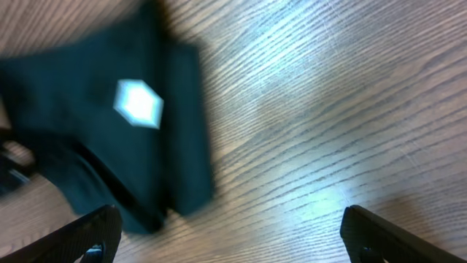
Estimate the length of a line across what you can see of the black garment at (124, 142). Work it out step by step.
Physical size ≈ 24.2 cm
Opposite edges: (85, 39), (158, 228)
Size in the image = √((158 − 85)² + (228 − 39)²) = 203 px
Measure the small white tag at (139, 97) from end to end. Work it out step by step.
Physical size ≈ 5.2 cm
Opposite edges: (135, 126), (142, 80)
Size in the image = √((142 − 135)² + (126 − 80)²) = 47 px
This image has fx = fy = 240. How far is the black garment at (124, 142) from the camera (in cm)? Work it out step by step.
Distance from the camera = focal length × physical size / size in the image = 240 × 24.2 / 203 = 28.6 cm
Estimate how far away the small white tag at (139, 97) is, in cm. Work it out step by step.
Distance from the camera = focal length × physical size / size in the image = 240 × 5.2 / 47 = 26.6 cm
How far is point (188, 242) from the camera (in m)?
0.299
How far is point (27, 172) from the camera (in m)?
0.268
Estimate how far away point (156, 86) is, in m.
0.247
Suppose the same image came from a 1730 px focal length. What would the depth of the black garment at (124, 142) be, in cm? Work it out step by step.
Distance from the camera = focal length × physical size / size in the image = 1730 × 24.2 / 203 = 206.2 cm
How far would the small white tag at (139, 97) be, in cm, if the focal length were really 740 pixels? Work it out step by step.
Distance from the camera = focal length × physical size / size in the image = 740 × 5.2 / 47 = 81.9 cm
